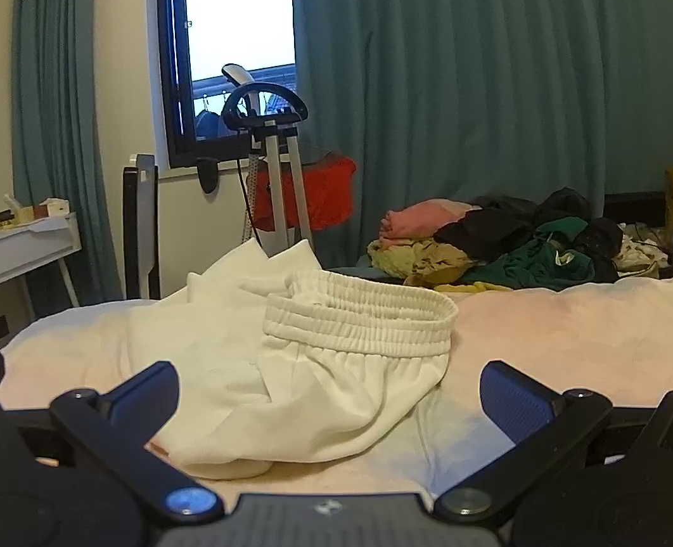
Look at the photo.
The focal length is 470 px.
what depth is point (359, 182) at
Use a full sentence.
The range from the camera to point (359, 182) is 169.7 centimeters.
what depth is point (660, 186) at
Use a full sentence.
The range from the camera to point (660, 186) is 147.6 centimeters.
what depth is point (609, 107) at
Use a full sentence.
The range from the camera to point (609, 107) is 144.4 centimeters.
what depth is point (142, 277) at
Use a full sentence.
The range from the camera to point (142, 277) is 126.3 centimeters.
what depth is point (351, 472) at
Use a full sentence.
The range from the camera to point (351, 472) is 35.8 centimeters.
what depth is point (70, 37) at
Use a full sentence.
The range from the camera to point (70, 37) is 179.5 centimeters.
